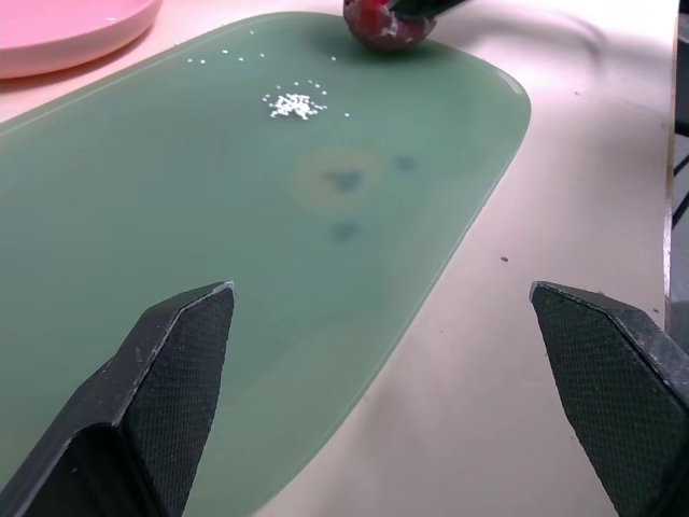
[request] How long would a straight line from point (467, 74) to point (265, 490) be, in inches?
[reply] 9.9 inches
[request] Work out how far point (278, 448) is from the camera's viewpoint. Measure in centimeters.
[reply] 11.7 centimeters
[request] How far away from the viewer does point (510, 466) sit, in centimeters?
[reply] 11.9 centimeters
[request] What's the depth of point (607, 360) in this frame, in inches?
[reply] 2.9 inches
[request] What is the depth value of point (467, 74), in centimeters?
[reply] 26.2 centimeters
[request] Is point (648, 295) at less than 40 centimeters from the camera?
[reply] Yes
